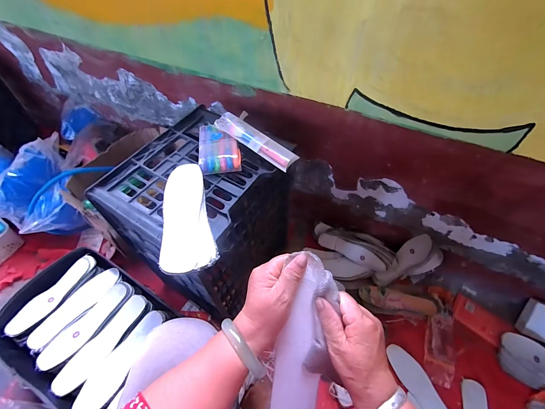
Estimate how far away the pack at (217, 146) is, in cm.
56.6
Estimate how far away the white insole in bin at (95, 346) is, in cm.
63.0
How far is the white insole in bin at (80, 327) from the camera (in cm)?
66.0
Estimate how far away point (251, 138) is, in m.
0.55
